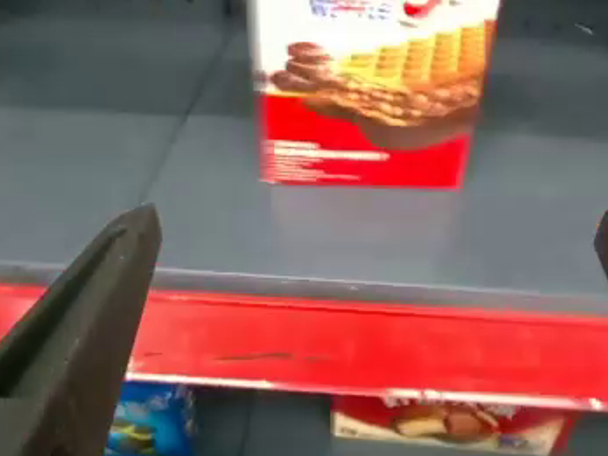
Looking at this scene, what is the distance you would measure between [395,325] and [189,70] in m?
0.257

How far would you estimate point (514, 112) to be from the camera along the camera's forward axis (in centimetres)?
35.9

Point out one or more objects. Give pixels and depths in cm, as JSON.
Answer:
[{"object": "wafer box", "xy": [376, 44], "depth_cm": 24.4}]

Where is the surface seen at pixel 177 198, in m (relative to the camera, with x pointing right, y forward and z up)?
(-0.062, 0.291, 0.014)

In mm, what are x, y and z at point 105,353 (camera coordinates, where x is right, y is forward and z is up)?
(-32, 96, -21)

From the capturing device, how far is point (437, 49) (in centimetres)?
24.5

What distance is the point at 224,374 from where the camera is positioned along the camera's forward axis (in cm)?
24.6

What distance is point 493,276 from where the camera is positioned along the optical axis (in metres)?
0.241

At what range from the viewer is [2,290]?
0.250 m

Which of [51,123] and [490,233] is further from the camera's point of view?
[51,123]

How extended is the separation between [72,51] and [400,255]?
0.308m

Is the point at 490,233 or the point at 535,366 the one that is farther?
the point at 490,233

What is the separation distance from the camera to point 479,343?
9.02 inches

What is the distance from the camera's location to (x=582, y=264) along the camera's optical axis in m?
0.246

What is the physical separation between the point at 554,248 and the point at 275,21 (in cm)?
15.9

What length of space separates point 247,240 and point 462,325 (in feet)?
0.335

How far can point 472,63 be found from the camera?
249mm

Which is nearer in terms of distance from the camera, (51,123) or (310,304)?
(310,304)
